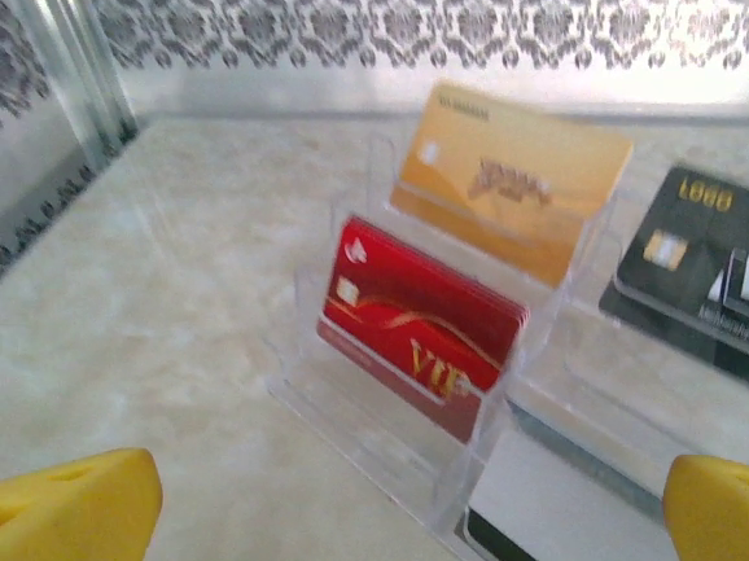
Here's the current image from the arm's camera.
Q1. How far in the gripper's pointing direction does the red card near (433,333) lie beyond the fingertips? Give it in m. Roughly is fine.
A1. 0.09 m forward.

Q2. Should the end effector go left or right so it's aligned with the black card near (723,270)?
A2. Hmm, right.

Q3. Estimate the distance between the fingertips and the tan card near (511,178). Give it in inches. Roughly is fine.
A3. My estimate: 5 in.

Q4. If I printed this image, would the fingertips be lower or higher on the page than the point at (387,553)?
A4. In the image, the fingertips appear higher than the point at (387,553).

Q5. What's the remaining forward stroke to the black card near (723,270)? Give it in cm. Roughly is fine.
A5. That'd be 7 cm.

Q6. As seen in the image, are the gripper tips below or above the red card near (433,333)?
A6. In the image, the gripper tips are below the red card near (433,333).

